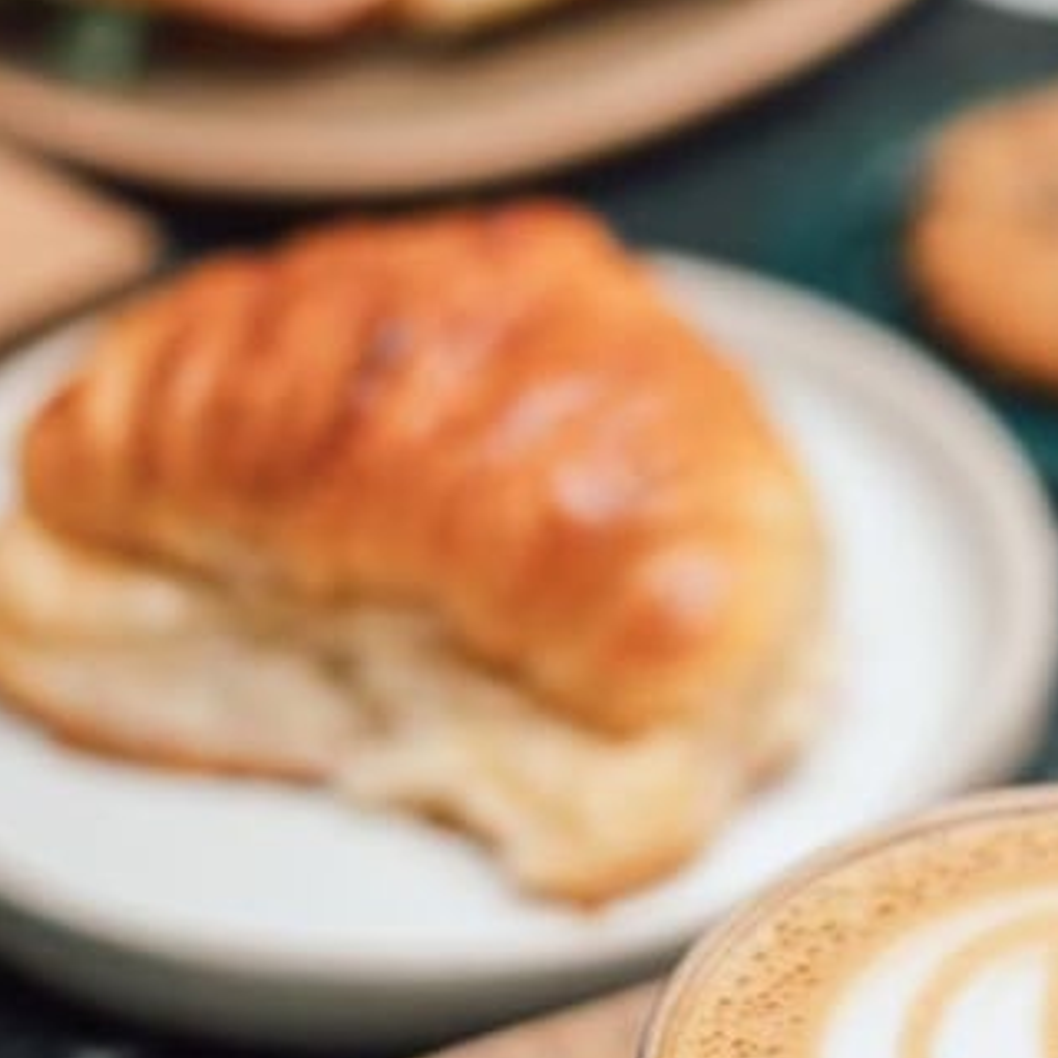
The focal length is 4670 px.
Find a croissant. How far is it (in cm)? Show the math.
Position in the image: (424, 537)
Endpoints: (21, 477), (818, 606)
Span in pixels = √((818 − 21)² + (606 − 477)²) = 807 px
Actual span ≈ 10.9 cm
Depth = focal length × actual span ÷ span in pixels = 4670 × 10.9 ÷ 807 = 63.1 cm
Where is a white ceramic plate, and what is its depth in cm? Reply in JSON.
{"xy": [401, 881], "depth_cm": 61.0}
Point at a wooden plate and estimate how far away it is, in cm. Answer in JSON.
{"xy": [418, 81], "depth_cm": 79.6}
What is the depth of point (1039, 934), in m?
0.530
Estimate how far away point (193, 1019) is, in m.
0.597
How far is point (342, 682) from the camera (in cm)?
63.7
